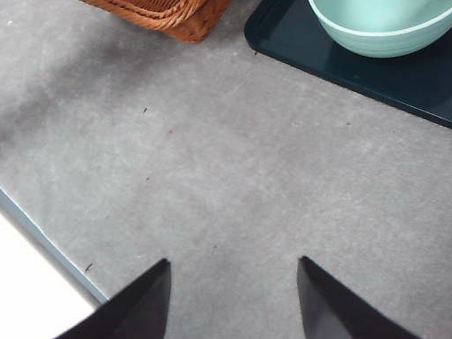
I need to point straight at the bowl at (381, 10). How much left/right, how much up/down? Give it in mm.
Right 127 millimeters, up 79 millimeters.
